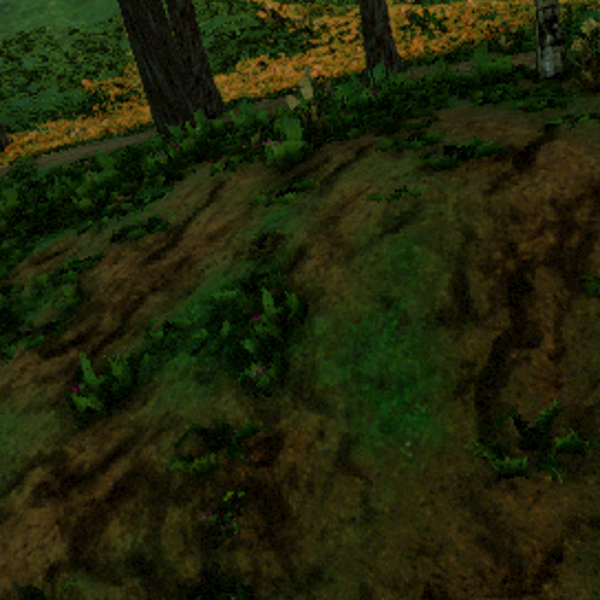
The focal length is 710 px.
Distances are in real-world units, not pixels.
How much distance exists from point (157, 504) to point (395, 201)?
3.57 meters

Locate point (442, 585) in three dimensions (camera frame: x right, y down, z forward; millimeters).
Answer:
(1118, 2243, 5158)

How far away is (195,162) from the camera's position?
12.1m

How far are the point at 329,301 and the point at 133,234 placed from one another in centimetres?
412

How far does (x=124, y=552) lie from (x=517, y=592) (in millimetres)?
3149

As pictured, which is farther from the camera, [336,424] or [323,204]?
[323,204]

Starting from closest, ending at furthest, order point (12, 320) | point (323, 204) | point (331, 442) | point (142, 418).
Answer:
point (331, 442), point (142, 418), point (323, 204), point (12, 320)

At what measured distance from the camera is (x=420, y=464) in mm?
5489

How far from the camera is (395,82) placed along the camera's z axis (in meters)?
12.2

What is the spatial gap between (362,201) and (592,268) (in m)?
2.38

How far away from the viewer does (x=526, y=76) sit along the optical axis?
10.9 metres

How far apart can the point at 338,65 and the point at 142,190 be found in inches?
499

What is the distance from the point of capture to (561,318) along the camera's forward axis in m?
5.78

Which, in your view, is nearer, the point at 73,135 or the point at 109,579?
the point at 109,579

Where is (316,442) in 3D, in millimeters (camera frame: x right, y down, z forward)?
(144, 1179, 5688)

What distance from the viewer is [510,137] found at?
7.60 m

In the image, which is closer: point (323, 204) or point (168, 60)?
point (323, 204)

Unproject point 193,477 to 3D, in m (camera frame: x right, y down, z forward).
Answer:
(-0.87, 1.49, 5.79)

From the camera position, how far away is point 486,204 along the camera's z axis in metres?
6.63

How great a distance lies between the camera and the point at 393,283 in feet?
20.7

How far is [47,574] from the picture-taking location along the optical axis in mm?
5621

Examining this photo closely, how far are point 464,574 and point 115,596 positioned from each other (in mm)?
2753

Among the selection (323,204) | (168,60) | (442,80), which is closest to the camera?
(323,204)
